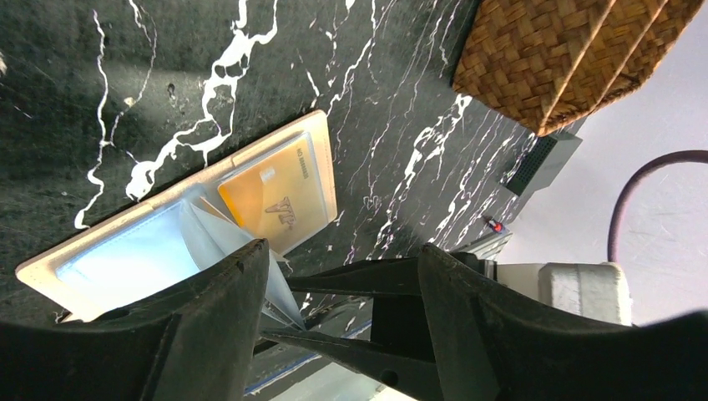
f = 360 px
> To head to the gold VIP card near column 271, row 194, should the woven basket near column 558, row 54 move down or up in the image?
down
> In the wrist camera image, does the woven basket near column 558, row 54 need to be moved right or left to be at the gold VIP card near column 271, row 194?
left
> To place the tan bifold card holder near column 163, row 241 at the gold VIP card near column 271, row 194, which direction across the image would it travel, left or right?
right
> Regarding the picture, is the woven basket near column 558, row 54 down or up from the tan bifold card holder near column 163, row 241?
up
